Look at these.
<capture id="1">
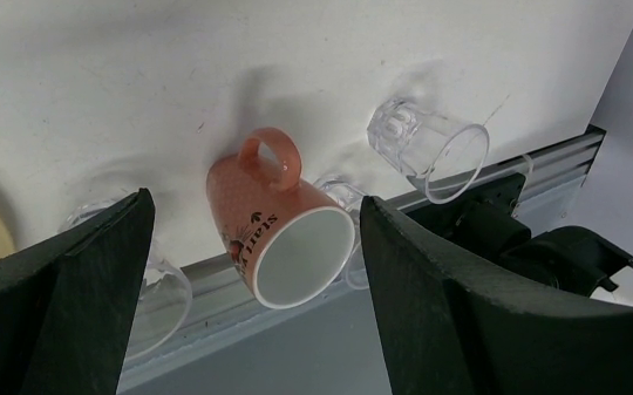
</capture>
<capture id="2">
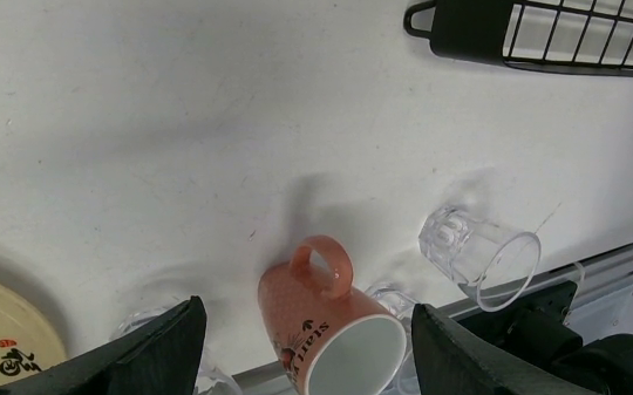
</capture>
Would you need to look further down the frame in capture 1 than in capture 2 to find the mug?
no
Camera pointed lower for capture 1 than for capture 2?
yes
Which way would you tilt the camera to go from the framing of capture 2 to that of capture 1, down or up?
down
